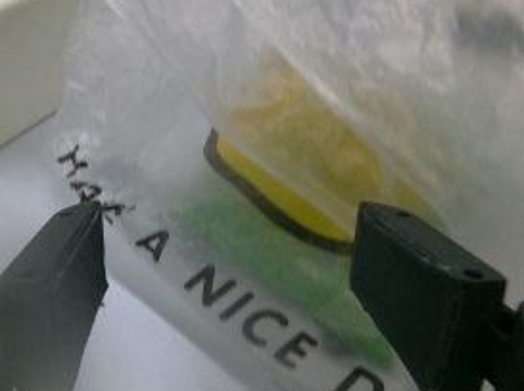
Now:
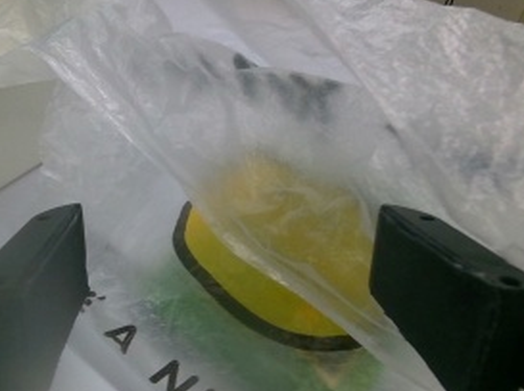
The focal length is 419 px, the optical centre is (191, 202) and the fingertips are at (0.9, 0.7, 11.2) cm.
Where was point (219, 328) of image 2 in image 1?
[256, 232]
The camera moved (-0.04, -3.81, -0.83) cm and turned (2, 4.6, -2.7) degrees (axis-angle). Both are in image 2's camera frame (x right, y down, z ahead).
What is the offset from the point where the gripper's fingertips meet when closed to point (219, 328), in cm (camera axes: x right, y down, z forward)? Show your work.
In image 1: (256, 232)
Lens distortion: small
With the camera's turn undone = (256, 232) rotated by (-2, -4.6, 2.7) degrees = (220, 249)
Parallax in y = 249 - 328 = -79 px
Pixels from centre = 249 - 202 = 47 px
Depth = (focal length * move down - pixels from centre * move ahead) / parallax = (419 * (-3.81) - 47 * (-0.83)) / (-79) = (-1596.39 - (-39.01)) / (-79) = -1557.38 / (-79) = 19.7 cm
Right of the camera = (x - centre x) * depth / focal length = (219 - 191) * 19.7 / 419 = 1.3 cm
Down from the camera = (y - centre y) * depth / focal length = (328 - 202) * 19.7 / 419 = 5.9 cm
From the fingertips = (right, down, depth) - fingertips = (1.3, 5.9, 19.7) - (0.9, 0.7, 11.2) = (0.4, 5.2, 8.5) cm
Would closing now pinch that exact spot? no
